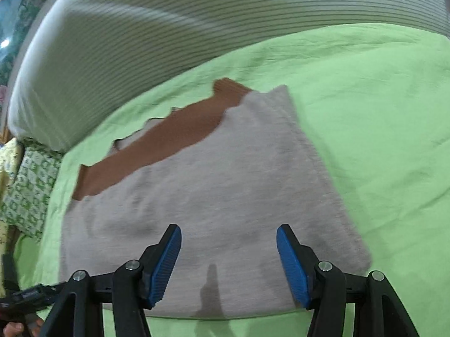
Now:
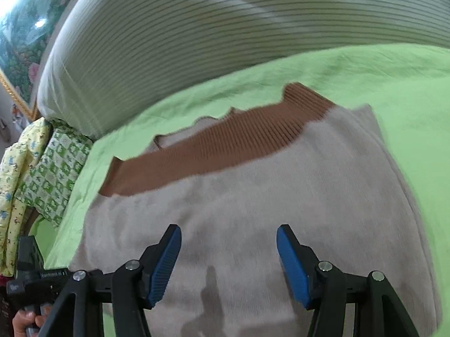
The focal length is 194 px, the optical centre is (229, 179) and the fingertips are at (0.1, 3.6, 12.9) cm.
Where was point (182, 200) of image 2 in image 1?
[136, 187]
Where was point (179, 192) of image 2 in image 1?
[133, 181]
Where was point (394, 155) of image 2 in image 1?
[309, 126]
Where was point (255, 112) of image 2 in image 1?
[190, 108]
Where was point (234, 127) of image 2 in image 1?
[174, 122]
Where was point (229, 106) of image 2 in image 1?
[170, 107]
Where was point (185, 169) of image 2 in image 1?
[138, 163]
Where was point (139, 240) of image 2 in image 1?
[106, 227]
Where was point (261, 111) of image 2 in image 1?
[195, 106]
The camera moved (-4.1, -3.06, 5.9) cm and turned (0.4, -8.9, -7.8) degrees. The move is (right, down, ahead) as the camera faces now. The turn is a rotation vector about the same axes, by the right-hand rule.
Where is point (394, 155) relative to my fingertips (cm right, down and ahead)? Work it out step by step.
Same point in image 1: (309, 126)
Lens distortion: too large to triangulate
Depth by eye ~ 15.8 cm
Right of the camera ~ 18.7 cm
Down from the camera ~ -2.7 cm
Offset = (right, down, depth) - fingertips = (18.7, -2.7, 15.8) - (0.1, 3.6, 12.9) = (18.6, -6.3, 2.9) cm
Between the fingers? no
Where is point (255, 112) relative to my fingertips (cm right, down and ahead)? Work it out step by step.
Same point in image 1: (190, 108)
Lens distortion: too large to triangulate
Depth by eye ~ 26.6 cm
Right of the camera ~ 3.8 cm
Down from the camera ~ -9.7 cm
Offset = (right, down, depth) - fingertips = (3.8, -9.7, 26.6) - (0.1, 3.6, 12.9) = (3.7, -13.3, 13.7) cm
Between the fingers? no
